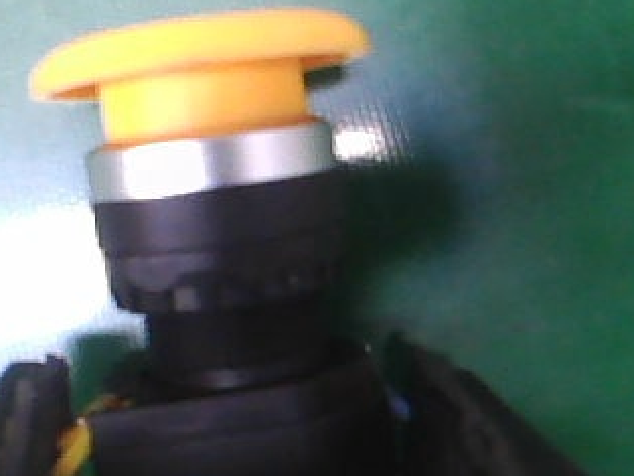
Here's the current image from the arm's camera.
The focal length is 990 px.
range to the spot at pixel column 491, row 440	10.2 centimetres
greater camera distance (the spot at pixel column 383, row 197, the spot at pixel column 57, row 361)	the spot at pixel column 383, row 197
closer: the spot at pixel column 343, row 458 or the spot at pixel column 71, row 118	the spot at pixel column 343, row 458
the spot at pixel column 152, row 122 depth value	11.1 centimetres
